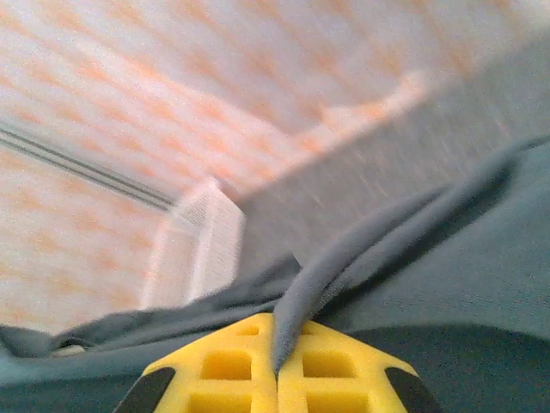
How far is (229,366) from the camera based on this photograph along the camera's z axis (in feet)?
0.240

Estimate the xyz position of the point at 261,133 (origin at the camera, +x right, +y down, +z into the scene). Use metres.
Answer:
(-0.032, -0.134, 0.645)

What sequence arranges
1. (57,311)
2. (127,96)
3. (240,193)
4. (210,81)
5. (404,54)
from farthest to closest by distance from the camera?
(240,193) > (57,311) > (127,96) > (210,81) > (404,54)

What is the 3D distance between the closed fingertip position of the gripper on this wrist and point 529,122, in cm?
43.6

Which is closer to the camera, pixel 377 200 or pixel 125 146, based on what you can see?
pixel 377 200

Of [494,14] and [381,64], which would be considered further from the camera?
[381,64]

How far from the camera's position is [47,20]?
0.477 meters

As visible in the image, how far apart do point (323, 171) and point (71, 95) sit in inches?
18.91

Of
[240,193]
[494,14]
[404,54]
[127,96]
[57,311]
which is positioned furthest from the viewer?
[240,193]

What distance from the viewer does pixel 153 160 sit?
2.483ft

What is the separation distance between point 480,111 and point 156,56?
47.4 cm

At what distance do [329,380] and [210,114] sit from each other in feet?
1.972

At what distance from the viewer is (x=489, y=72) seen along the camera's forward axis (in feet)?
1.493

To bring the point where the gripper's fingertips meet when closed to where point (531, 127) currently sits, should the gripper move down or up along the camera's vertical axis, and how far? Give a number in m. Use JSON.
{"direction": "up", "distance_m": 0.123}

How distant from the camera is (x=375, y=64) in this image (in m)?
0.492

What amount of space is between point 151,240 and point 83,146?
270mm

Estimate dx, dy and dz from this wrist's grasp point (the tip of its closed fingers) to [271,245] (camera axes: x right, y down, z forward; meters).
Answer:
(-0.013, 0.047, 0.569)

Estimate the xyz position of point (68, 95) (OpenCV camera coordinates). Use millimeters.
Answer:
(-382, -195, 604)

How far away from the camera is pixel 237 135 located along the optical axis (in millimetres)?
658

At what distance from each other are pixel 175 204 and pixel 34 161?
32.3cm

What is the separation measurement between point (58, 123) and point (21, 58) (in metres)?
0.154

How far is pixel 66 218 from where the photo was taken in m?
0.730

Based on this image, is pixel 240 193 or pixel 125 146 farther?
pixel 240 193

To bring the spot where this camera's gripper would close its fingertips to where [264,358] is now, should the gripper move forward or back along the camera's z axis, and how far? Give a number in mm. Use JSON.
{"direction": "back", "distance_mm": 25}

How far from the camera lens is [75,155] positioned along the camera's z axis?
75.6 centimetres

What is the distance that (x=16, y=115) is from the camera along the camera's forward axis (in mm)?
662

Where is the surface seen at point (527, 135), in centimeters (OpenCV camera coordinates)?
(28.8, -7.9, 38.5)
